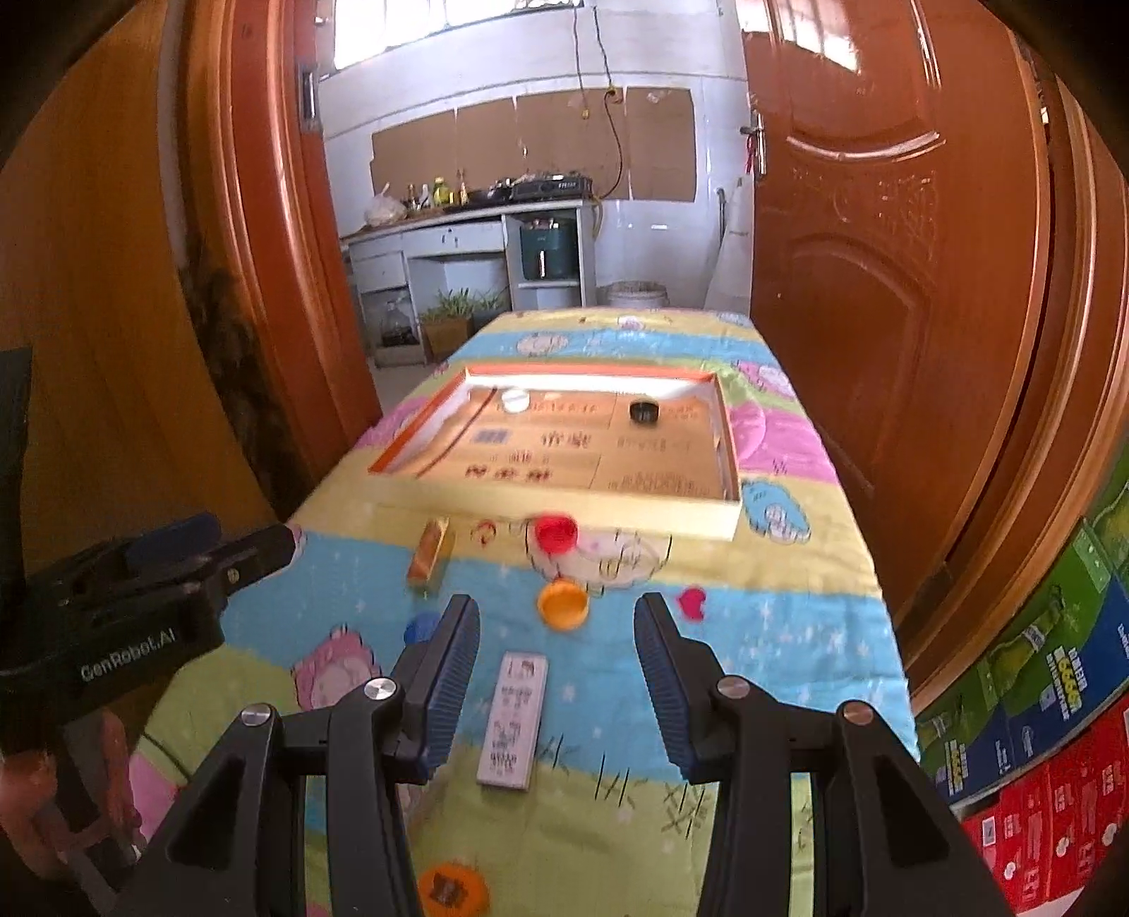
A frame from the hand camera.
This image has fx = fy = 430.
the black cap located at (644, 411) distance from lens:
42cm
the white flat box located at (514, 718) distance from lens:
20cm
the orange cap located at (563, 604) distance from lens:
26cm
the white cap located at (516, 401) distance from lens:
47cm
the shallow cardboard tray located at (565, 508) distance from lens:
31cm
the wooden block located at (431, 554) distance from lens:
29cm
